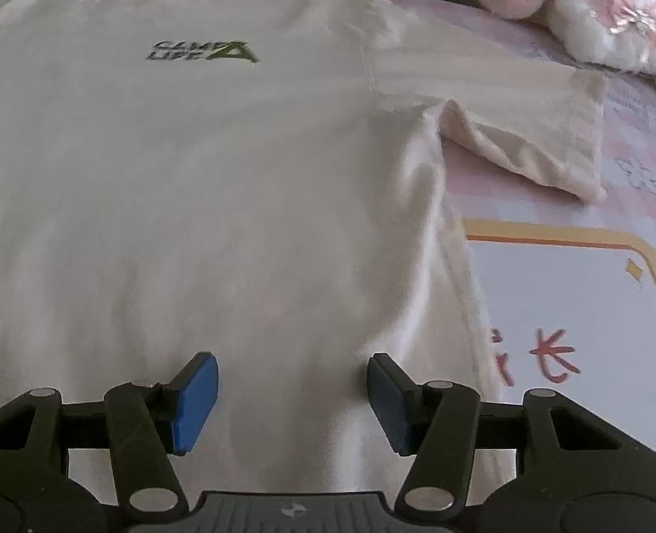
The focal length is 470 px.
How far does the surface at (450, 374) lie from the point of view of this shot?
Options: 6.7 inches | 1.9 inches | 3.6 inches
6.7 inches
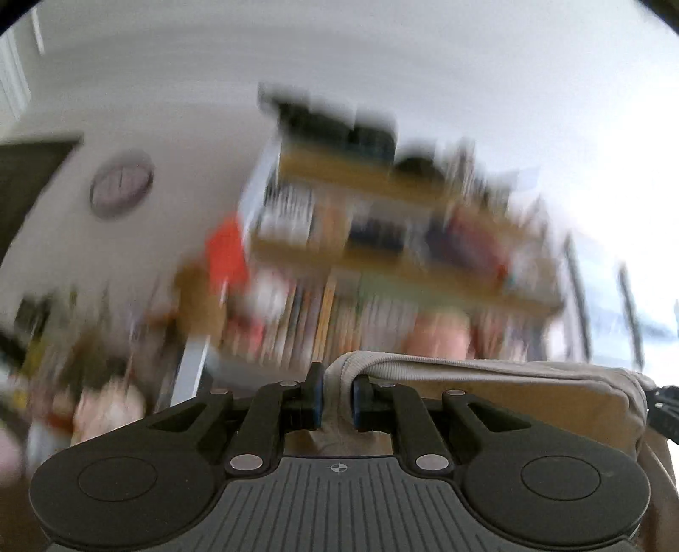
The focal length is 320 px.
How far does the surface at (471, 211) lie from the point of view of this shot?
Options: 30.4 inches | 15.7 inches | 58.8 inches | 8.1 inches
30.4 inches
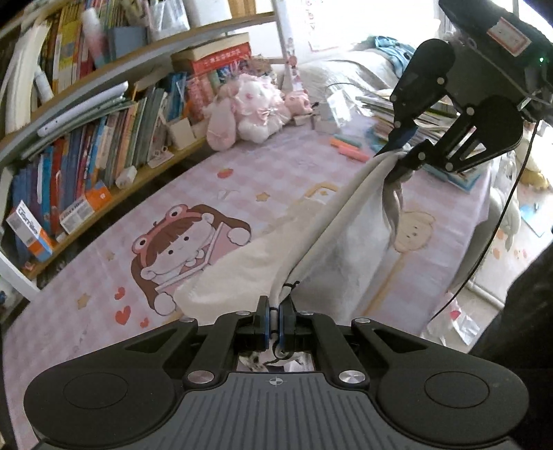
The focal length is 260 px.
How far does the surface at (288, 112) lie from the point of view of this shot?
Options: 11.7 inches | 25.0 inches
25.0 inches
